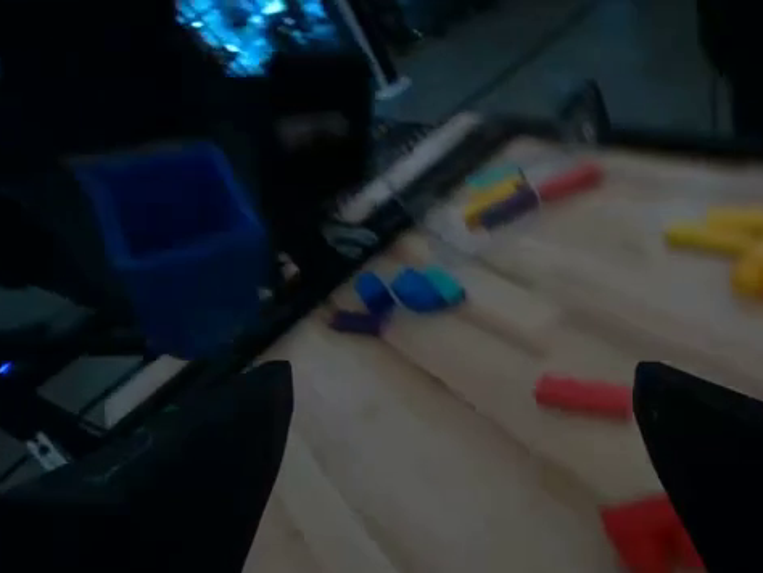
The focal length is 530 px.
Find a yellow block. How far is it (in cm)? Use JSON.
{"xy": [494, 193], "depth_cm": 70.1}
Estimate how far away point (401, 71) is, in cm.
431.1
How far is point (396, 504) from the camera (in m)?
0.44
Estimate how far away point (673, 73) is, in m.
2.42
